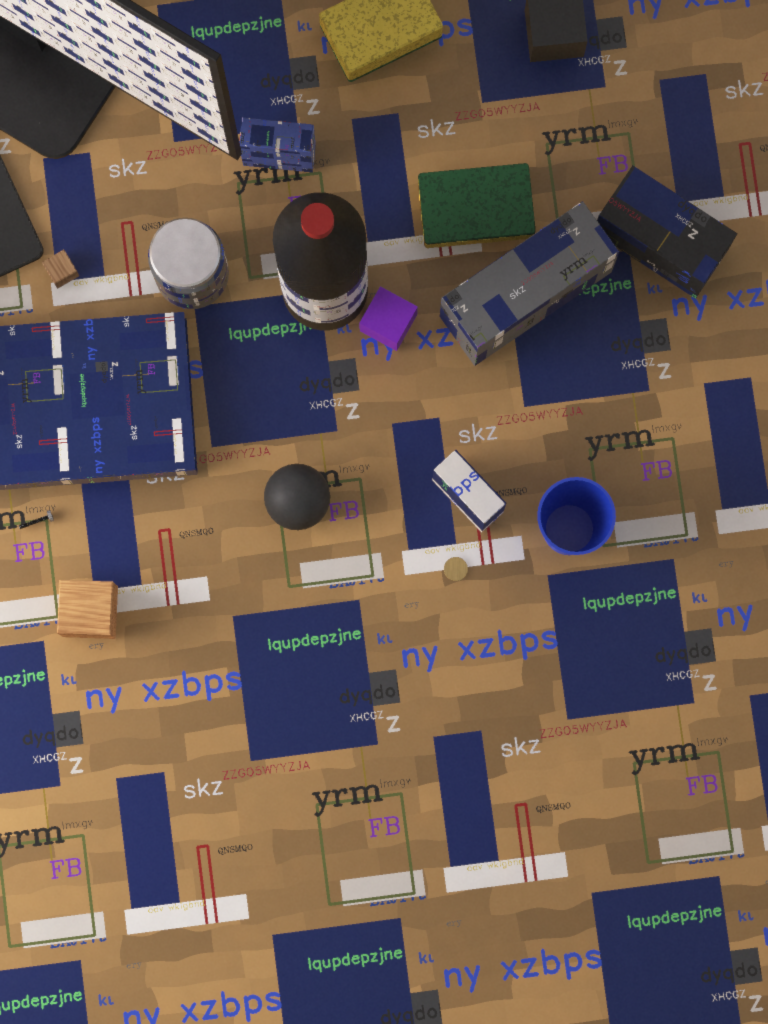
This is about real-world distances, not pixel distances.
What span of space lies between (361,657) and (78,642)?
0.937 ft

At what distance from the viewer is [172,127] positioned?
2833 mm

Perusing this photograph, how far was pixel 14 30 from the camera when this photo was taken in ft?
9.22

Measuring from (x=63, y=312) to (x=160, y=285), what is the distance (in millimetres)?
129

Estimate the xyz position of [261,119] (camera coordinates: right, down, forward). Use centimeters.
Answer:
(-12.3, -39.3, 274.9)

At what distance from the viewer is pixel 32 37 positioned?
109.85 inches

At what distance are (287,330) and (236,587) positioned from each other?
0.880 ft

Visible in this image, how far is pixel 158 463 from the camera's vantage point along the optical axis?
9.039 ft

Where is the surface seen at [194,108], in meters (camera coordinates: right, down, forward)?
(-0.180, -0.382, 2.605)

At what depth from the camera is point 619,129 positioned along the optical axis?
2832 millimetres

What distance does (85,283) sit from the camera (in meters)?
2.81

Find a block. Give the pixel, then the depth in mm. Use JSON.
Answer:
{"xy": [555, 29], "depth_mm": 2788}

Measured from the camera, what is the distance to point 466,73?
9.316ft

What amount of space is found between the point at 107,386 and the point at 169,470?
4.18 inches

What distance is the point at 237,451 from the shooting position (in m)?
2.79
